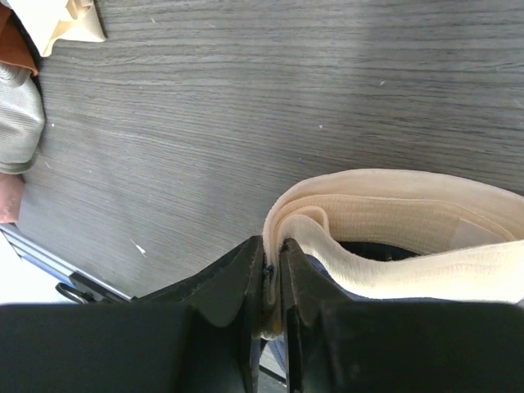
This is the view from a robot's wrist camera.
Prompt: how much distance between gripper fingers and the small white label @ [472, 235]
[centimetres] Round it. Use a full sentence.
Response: The small white label @ [472, 235] lies roughly 8 centimeters from the fingertips.

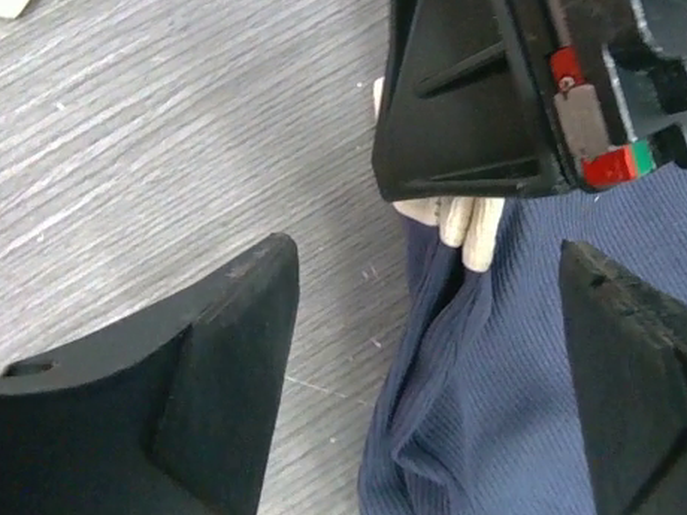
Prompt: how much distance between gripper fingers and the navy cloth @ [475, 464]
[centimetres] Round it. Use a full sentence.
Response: The navy cloth lies roughly 9 centimeters from the fingertips.

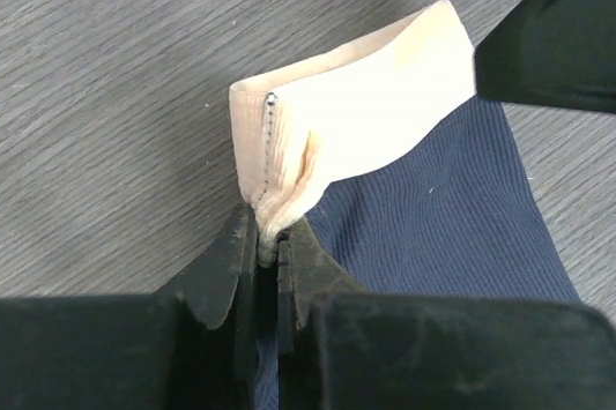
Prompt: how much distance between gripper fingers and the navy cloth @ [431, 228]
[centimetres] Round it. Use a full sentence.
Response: The navy cloth lies roughly 8 centimeters from the fingertips.

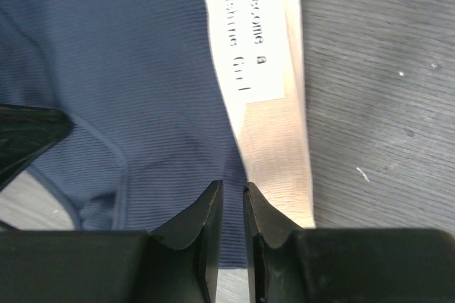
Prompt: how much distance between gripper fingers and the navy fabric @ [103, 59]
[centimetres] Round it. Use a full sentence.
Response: The navy fabric lies roughly 10 centimeters from the fingertips.

